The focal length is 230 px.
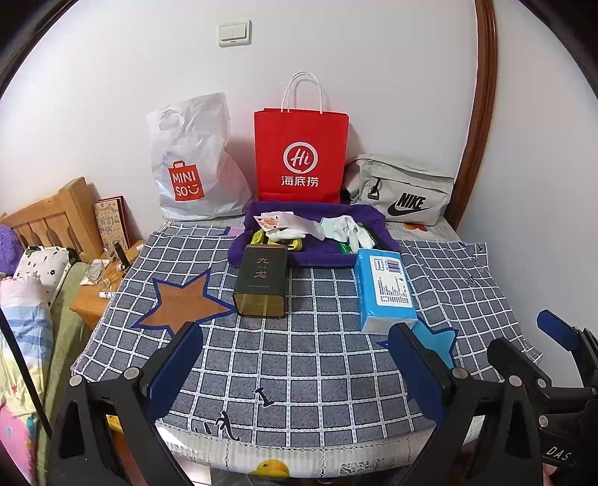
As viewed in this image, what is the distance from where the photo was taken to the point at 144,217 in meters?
0.74

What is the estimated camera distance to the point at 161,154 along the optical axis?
0.43 m

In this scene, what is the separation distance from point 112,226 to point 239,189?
589 millimetres

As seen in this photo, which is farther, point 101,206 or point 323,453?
point 101,206

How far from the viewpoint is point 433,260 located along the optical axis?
1.654ft

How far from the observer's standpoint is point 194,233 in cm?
53.0

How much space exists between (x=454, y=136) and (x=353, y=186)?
0.45m

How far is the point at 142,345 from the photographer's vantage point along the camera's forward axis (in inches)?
11.75

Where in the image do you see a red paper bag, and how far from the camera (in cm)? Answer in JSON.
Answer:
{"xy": [301, 157], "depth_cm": 52.8}

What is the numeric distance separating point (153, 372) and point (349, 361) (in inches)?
12.04

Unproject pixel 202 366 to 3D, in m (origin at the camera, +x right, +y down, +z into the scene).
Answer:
(-0.138, 0.157, 0.295)

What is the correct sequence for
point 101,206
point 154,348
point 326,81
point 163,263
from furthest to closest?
1. point 101,206
2. point 326,81
3. point 163,263
4. point 154,348

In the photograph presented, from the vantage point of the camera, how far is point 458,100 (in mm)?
477

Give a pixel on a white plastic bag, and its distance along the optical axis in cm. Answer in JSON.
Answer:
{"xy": [194, 161], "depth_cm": 43.8}

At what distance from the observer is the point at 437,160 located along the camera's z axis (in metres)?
0.64

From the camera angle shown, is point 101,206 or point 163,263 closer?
point 163,263

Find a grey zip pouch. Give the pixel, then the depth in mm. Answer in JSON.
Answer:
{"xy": [400, 189], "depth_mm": 562}

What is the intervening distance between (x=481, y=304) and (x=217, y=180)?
0.67m

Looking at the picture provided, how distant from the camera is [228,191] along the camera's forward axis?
0.53 m

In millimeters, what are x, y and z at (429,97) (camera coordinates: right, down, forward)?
(420, -510, 491)
